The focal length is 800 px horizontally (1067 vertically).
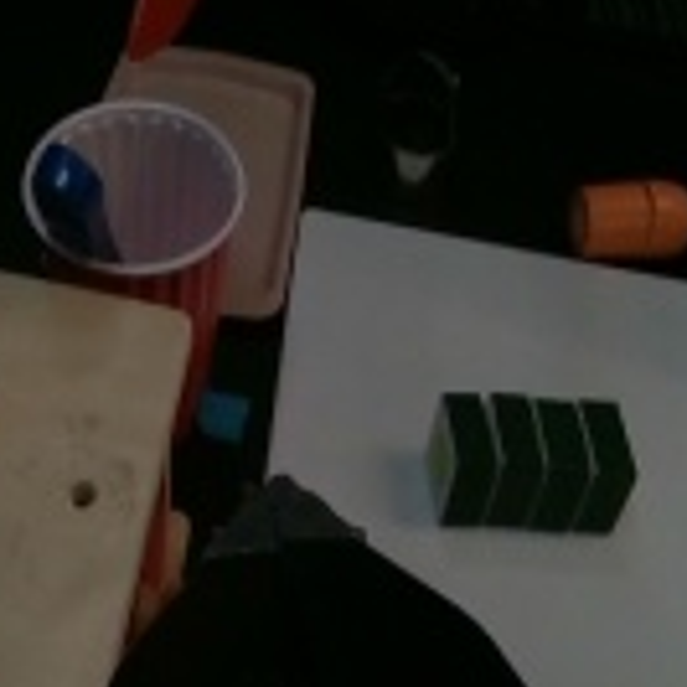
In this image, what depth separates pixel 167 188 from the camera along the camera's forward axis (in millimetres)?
412

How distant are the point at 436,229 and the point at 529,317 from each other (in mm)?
81

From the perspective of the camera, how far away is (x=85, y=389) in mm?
271

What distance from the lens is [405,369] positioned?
45.8 cm

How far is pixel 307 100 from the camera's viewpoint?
585 millimetres

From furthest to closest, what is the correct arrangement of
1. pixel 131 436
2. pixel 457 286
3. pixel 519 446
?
pixel 457 286, pixel 519 446, pixel 131 436

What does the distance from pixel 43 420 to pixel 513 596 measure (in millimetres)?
228

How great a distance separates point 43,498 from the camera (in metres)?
0.24

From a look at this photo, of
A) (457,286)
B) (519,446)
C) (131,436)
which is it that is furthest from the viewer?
(457,286)

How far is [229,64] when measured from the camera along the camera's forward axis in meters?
0.61

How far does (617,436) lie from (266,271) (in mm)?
209

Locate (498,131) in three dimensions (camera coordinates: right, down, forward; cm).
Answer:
(11.5, -11.9, 62.1)

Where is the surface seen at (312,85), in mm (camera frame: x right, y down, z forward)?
(-25, -150, 625)

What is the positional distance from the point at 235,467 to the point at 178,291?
0.299ft

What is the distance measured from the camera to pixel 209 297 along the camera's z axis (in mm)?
358

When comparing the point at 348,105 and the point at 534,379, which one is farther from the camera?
the point at 348,105

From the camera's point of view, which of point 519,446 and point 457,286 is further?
point 457,286

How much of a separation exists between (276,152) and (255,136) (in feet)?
0.06

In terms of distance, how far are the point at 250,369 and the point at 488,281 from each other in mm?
163

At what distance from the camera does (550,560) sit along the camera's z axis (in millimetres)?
396

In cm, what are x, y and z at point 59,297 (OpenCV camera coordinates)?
(-10.7, -1.3, 29.2)

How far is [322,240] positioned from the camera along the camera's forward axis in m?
0.51

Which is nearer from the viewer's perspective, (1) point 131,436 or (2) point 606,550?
(1) point 131,436
